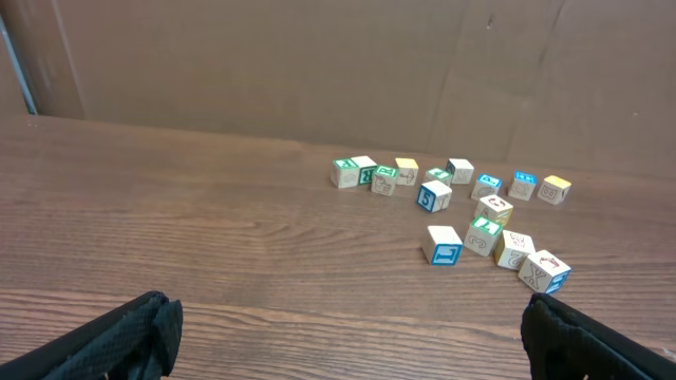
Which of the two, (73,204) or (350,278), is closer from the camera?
(350,278)

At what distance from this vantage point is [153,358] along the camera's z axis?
0.292 feet

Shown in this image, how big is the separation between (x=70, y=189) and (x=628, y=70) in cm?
83.4

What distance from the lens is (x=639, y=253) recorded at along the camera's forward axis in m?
0.425

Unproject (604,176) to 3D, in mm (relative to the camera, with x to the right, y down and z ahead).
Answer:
(487, -26, 621)

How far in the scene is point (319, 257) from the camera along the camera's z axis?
360 mm

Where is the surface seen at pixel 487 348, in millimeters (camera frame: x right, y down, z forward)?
(124, 132, 285)

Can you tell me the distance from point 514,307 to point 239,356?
0.832 feet

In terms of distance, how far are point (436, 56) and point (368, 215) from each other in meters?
0.299

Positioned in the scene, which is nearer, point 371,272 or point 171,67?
point 371,272

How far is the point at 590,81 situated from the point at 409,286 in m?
0.496

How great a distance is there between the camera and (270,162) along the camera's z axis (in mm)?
535

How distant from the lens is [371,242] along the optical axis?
39.1 centimetres

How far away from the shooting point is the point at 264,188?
1.531 ft

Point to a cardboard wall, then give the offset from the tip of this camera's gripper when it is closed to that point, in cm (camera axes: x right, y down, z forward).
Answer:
[317,62], offset (-3.4, -24.7, 47.4)

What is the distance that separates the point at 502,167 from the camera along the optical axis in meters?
0.615

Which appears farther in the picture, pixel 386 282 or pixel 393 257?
pixel 393 257

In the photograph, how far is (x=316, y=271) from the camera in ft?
1.120
